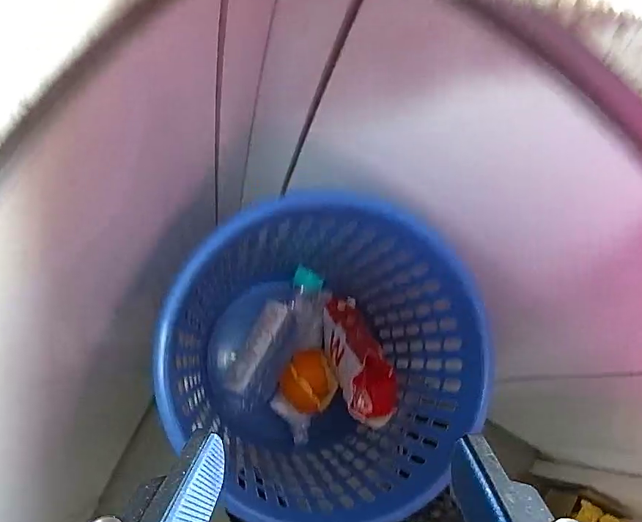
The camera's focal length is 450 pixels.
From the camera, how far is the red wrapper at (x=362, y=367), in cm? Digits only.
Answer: 43.2
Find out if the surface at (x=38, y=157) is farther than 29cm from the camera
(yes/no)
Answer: No.
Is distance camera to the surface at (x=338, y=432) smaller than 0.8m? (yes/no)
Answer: Yes.
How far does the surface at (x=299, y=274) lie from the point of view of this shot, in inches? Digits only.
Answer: 18.4
